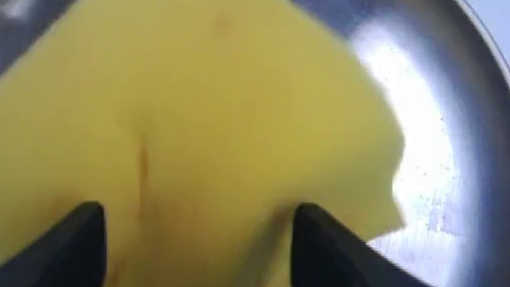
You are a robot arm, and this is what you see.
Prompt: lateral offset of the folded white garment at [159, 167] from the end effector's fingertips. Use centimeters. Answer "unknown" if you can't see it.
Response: unknown

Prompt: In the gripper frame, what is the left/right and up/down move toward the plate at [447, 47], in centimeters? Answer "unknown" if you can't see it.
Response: right: 9.9 cm, then up: 3.5 cm

